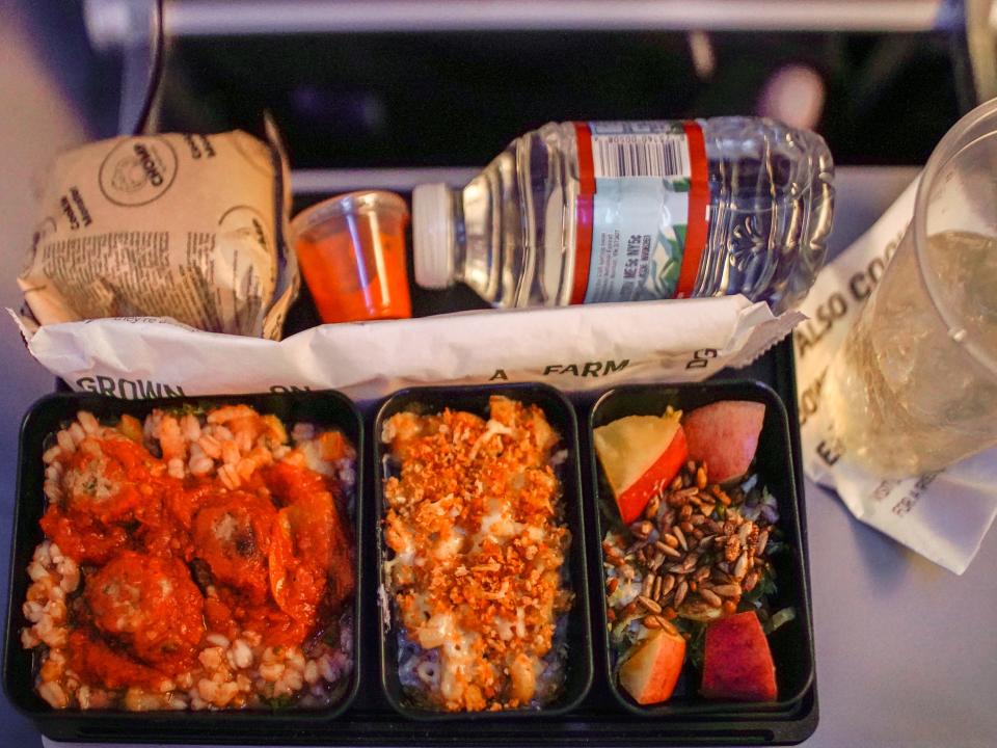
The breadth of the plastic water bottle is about six centimetres.
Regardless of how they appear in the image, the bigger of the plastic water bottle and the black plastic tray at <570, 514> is the plastic water bottle.
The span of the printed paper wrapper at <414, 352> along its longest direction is twenty-three centimetres.
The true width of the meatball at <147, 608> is four centimetres.
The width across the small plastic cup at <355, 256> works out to four centimetres.
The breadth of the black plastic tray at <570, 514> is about six centimetres.
